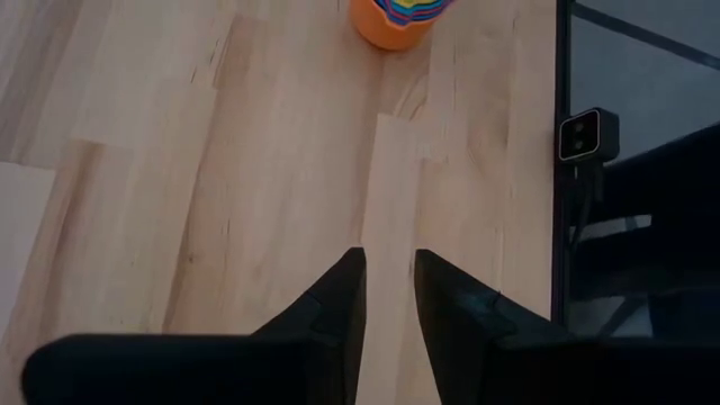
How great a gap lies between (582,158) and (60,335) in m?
0.451

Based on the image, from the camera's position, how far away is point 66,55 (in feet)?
0.906

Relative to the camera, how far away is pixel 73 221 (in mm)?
259

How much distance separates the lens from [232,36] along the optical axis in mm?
313

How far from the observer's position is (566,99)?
40.2 centimetres

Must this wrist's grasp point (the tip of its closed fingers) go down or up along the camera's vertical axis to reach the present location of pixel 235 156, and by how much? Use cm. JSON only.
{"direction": "up", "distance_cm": 5.9}

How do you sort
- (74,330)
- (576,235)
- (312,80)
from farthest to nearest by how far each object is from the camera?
(576,235) → (312,80) → (74,330)

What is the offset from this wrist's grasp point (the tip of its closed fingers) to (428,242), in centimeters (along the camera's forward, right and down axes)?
(22.0, 4.9, 1.4)

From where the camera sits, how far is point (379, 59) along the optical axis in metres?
0.348

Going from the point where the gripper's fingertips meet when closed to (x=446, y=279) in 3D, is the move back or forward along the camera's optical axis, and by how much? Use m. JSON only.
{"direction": "back", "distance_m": 0.025}

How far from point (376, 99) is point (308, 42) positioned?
80mm

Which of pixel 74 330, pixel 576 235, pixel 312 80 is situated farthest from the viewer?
pixel 576 235

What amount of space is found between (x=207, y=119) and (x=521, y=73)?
0.322 meters

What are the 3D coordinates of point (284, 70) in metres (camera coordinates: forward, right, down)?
(0.321, -0.069, -0.120)

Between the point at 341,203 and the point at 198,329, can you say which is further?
the point at 341,203

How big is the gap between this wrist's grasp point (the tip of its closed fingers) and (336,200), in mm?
208

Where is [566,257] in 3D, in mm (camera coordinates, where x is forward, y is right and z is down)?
(366, 206, 51)

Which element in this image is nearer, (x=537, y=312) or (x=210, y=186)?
(x=210, y=186)

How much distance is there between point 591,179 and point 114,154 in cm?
41.4

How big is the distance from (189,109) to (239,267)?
5.26 inches

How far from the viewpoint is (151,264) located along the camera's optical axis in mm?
268

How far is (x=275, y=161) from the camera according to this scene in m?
0.305

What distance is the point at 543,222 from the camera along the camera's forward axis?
0.367 m

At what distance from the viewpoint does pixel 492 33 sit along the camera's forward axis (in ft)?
1.279

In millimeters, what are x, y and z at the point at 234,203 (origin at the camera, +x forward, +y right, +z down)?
(291, -102, -3)

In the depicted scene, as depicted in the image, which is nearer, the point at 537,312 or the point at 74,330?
the point at 74,330

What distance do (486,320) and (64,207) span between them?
30.7 cm
